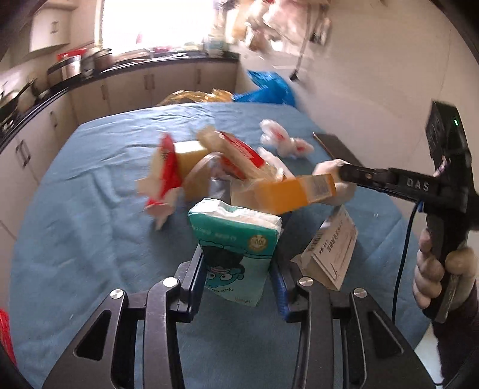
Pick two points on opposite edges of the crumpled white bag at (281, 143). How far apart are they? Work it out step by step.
Actual size ~ 4.1 cm
Edges: (276, 152), (288, 133)
Size in pixels = sqrt((288 - 276)**2 + (152 - 133)**2) = 22 px
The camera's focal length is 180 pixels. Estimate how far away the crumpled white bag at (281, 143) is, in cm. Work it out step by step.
Distance from the camera = focal length * actual size / size in pixels = 180 * 4.1 / 22 = 33.5 cm
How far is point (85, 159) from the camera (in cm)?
25.9
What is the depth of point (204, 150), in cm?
19.3
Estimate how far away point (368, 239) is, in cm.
21.8
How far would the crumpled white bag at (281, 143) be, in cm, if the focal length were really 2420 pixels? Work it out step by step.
Distance from the camera = focal length * actual size / size in pixels = 2420 * 4.1 / 22 = 451.0 cm
